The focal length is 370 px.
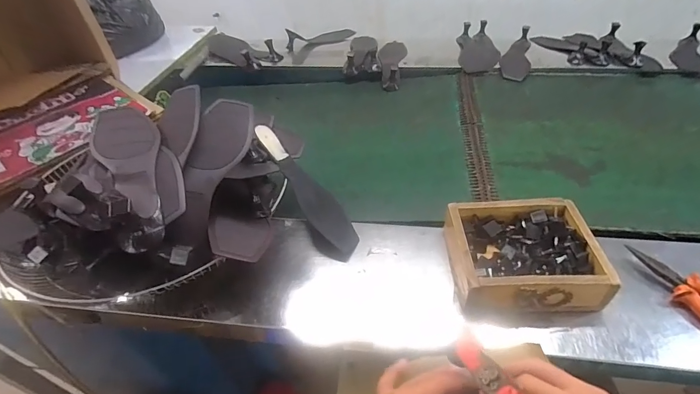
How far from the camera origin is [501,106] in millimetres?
877

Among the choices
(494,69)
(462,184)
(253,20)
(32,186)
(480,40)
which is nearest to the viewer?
(32,186)

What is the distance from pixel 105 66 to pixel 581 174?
44.47 inches

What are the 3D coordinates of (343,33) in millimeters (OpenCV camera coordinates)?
(-22, -530, 1199)

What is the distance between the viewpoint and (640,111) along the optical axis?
849mm

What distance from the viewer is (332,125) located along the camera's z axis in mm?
870

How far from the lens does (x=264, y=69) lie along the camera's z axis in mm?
1098

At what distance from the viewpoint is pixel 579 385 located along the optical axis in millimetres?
287

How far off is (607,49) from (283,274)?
41.01 inches

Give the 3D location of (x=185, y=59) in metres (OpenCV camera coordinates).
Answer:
(-0.496, -0.415, 1.116)

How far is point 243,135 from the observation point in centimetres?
52.0

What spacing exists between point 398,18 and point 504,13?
1.598 feet

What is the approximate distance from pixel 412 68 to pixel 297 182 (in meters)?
0.619

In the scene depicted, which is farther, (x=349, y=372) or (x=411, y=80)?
(x=411, y=80)

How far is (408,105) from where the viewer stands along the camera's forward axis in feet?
2.989

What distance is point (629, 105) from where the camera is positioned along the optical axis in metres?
0.866

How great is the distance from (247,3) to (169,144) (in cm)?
176.6

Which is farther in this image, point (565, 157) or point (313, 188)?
point (565, 157)

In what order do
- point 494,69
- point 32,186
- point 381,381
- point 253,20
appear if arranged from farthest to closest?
point 253,20, point 494,69, point 32,186, point 381,381

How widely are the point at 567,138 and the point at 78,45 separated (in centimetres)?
129.1

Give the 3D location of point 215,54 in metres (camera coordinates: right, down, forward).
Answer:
(-0.407, -0.432, 1.125)

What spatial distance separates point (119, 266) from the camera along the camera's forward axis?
0.475 meters

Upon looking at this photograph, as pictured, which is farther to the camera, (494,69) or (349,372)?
(494,69)
